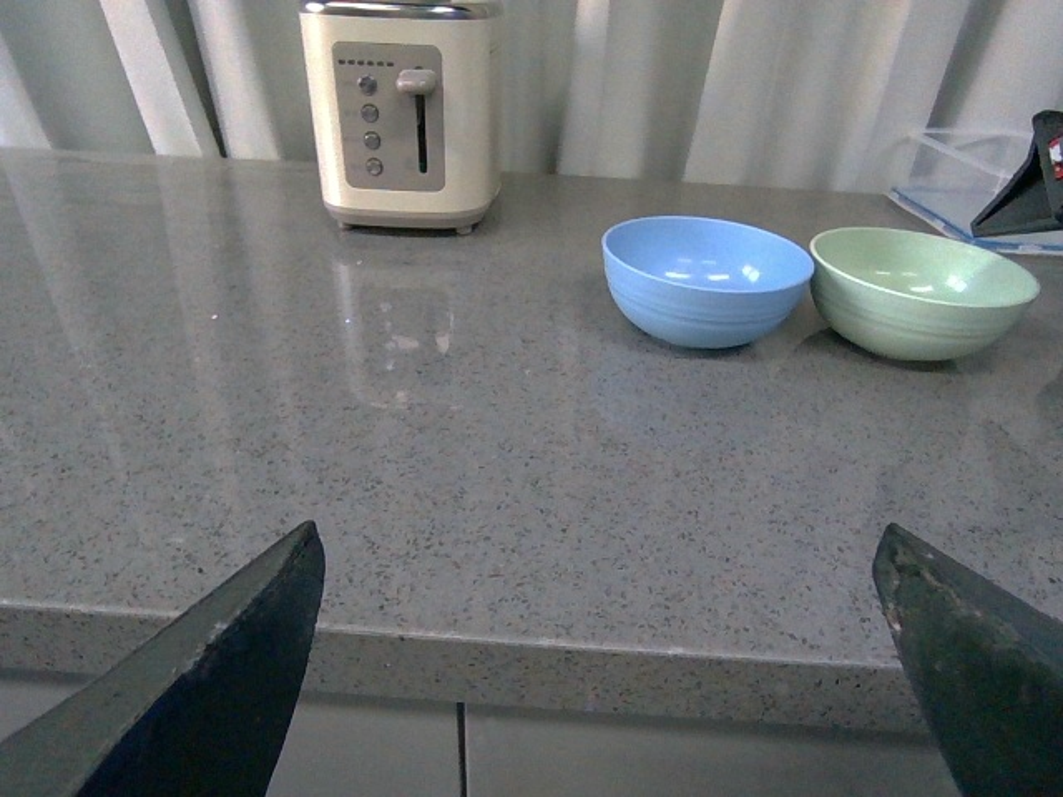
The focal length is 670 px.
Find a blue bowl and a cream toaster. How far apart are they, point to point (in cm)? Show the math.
Blue bowl: at (685, 269), depth ≈ 47.6 cm
Cream toaster: at (404, 75), depth ≈ 49.3 cm
Gap in the image plane ≈ 25.4 cm
Depth gap = 49.3 - 47.6 = 1.7 cm
Total distance = √(gap in the image plane² + depth gap²) = √(25.4² + 1.7²) = 25.5 cm
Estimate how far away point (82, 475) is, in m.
0.299
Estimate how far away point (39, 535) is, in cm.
26.7
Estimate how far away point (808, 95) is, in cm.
74.6
